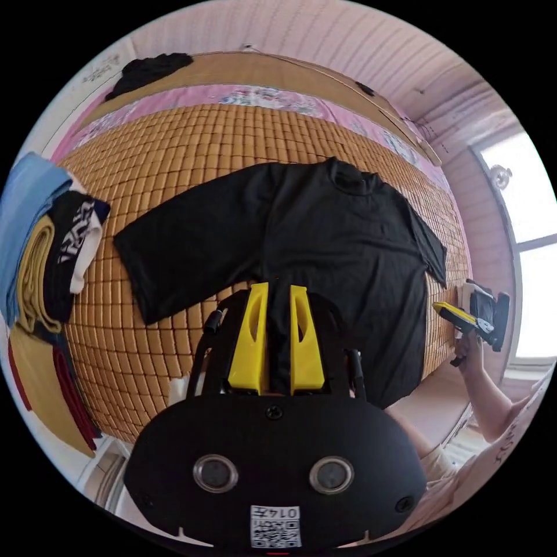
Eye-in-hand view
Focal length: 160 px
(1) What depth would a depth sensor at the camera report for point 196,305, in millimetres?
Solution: 238 mm
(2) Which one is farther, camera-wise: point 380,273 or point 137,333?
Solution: point 380,273
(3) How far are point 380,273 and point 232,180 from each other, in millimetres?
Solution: 379 mm
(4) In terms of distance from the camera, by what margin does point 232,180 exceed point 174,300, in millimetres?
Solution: 44 mm
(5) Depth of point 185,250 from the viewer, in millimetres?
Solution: 239 mm
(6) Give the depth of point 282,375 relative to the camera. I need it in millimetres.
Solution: 262 mm
